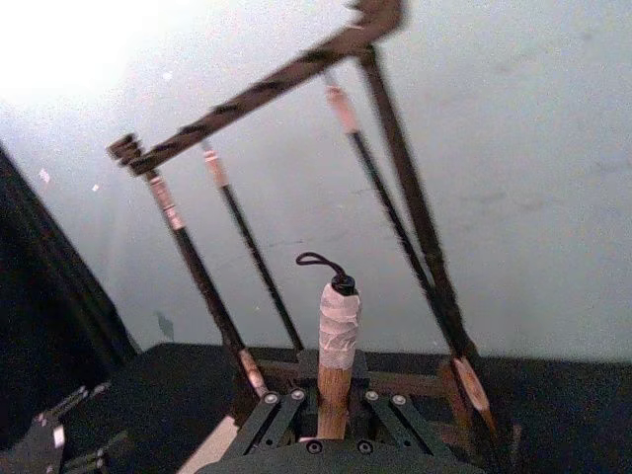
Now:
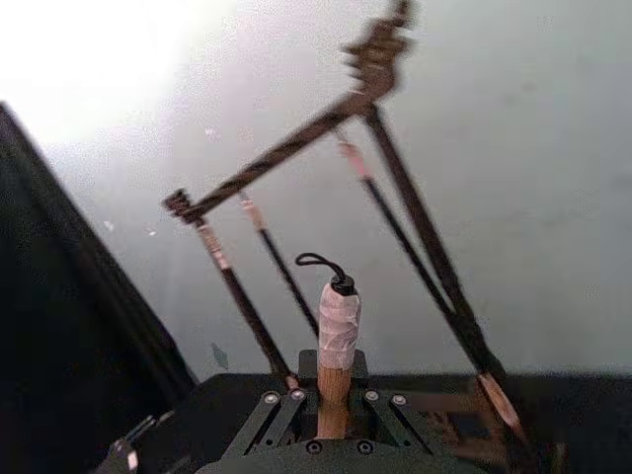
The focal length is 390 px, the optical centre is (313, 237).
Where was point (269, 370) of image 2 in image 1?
[219, 342]
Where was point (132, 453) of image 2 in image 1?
[59, 428]
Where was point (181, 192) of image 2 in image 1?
[130, 137]
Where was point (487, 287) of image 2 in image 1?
[454, 267]
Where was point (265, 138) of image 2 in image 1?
[230, 89]
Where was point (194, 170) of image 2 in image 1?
[146, 119]
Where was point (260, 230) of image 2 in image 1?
[222, 186]
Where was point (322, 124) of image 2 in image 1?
[309, 63]
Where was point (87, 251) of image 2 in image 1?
[16, 202]
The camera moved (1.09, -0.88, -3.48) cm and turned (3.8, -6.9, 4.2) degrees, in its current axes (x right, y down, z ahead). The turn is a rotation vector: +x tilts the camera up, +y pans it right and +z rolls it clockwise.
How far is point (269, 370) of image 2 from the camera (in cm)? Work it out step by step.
In image 1: (219, 342)
Lens distortion: small
With the camera's turn undone = (219, 342) rotated by (-3.8, 6.9, -4.2) degrees = (275, 373)
Disparity in x = 275 - 269 = 6 px, too small to triangulate
Depth by eye ≈ 80.7 cm
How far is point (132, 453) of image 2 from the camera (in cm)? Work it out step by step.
In image 1: (59, 428)
Lens distortion: small
With the camera's turn undone = (59, 428) rotated by (-3.8, 6.9, -4.2) degrees = (128, 463)
Disparity in y = 463 - 453 = 10 px
Pixels from centre = 463 - 237 = 226 px
Depth = (focal length * move down - pixels from centre * move ahead) / disparity = (390 * (-0.88) - 226 * (-3.48)) / 10 = (-343.2 - (-786.48)) / 10 = 443.28 / 10 = 44.3 cm
